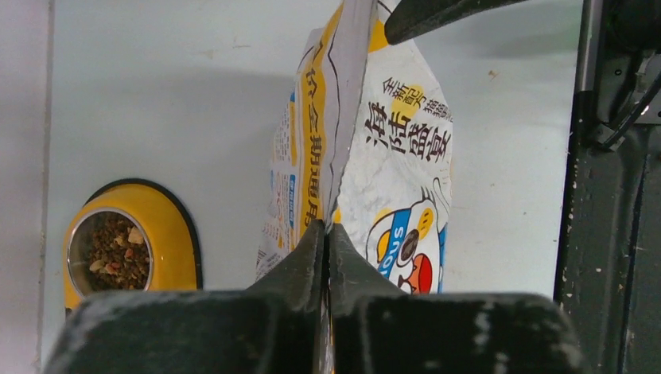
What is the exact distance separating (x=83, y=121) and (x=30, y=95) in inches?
3.44

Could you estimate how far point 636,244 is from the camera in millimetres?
339

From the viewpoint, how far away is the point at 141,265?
1.509ft

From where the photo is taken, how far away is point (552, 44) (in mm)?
358

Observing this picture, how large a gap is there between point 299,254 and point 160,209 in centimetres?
41.1

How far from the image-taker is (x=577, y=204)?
35.4 centimetres

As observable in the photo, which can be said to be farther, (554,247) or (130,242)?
(130,242)

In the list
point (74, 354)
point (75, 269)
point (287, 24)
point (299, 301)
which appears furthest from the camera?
point (75, 269)

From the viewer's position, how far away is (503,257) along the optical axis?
37.4cm

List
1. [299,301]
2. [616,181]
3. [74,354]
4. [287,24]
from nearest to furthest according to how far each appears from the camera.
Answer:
[74,354] < [299,301] < [616,181] < [287,24]

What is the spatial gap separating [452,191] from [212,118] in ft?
1.04

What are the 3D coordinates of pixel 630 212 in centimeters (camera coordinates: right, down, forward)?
(30.4, 2.6, 34.1)

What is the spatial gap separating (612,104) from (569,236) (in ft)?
0.46

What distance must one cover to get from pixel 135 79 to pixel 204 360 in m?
0.55

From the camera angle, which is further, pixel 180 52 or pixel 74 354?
pixel 180 52

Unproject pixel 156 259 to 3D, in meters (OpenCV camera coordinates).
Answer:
(-0.220, 0.091, 0.429)

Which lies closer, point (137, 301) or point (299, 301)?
point (137, 301)

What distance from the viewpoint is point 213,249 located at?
0.46m

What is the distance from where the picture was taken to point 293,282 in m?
0.08

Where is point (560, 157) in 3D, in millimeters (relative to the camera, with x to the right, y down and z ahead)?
(244, -31, 359)

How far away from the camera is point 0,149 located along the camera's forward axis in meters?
0.48

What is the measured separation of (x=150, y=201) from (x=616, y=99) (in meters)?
0.55

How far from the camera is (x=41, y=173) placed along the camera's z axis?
0.53 metres
